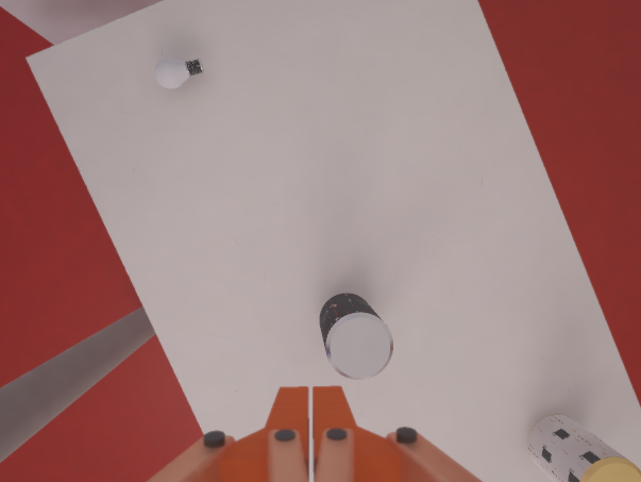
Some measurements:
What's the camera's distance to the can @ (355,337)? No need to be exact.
43cm.
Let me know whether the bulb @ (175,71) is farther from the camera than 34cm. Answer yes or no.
Yes.
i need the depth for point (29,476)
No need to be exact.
143cm.
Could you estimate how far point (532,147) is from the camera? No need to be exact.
55cm.
